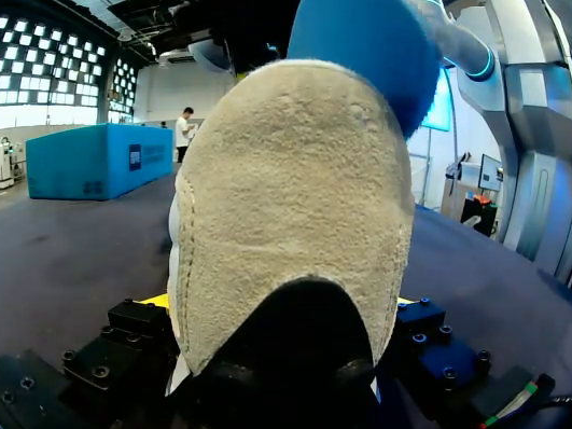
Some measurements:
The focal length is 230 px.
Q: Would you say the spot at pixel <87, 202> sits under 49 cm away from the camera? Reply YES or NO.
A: YES
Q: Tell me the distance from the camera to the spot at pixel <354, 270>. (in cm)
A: Around 5.3 cm
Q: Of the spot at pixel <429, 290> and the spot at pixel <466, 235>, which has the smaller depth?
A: The spot at pixel <429, 290>
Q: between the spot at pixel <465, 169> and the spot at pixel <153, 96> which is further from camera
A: The spot at pixel <153, 96>
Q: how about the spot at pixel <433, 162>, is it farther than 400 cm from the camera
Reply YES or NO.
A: NO
